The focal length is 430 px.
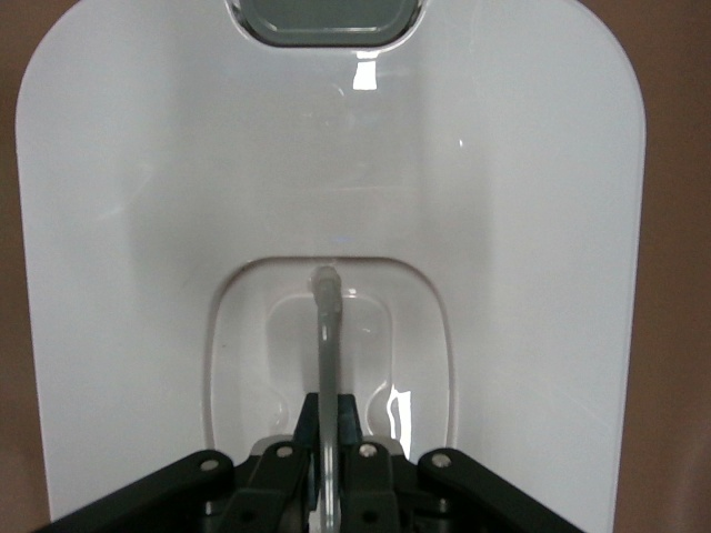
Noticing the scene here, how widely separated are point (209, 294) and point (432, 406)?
0.094 m

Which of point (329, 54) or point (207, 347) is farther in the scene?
point (207, 347)

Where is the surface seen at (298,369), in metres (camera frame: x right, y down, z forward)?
(-0.023, 0.037, 0.163)

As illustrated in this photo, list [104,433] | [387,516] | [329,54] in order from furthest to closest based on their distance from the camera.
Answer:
[104,433] → [329,54] → [387,516]

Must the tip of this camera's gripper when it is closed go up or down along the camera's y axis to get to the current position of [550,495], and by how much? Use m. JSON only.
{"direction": "down", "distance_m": 0.026}

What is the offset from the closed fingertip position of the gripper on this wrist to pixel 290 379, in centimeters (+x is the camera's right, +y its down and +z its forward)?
(-1.6, -2.1, 0.0)

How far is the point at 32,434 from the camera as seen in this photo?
0.195 m

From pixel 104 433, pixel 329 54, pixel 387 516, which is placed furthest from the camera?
pixel 104 433

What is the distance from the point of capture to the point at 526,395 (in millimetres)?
160

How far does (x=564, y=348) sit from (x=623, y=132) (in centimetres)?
7.8

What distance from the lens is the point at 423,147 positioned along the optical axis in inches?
5.75

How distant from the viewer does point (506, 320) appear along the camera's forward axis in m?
0.156

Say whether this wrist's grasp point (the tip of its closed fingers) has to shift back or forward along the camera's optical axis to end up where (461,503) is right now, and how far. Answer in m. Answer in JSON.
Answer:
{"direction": "back", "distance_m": 0.065}

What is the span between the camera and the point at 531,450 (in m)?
0.163

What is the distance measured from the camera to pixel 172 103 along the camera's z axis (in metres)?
0.149

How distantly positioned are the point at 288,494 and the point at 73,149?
0.456ft

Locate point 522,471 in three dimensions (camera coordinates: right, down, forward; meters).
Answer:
(0.063, 0.077, 0.164)

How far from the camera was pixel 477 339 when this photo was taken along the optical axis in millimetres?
157

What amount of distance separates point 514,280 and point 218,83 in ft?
0.408

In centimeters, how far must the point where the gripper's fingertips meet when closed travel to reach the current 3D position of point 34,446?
14.3

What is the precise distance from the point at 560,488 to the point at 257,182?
16.4 centimetres

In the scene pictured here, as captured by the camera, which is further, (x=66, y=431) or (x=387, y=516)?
(x=66, y=431)

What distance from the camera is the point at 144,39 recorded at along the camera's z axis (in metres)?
0.146

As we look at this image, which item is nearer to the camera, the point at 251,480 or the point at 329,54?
the point at 251,480

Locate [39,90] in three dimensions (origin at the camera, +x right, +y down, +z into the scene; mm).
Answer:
(-112, -63, 150)

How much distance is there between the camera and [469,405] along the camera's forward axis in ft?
0.531
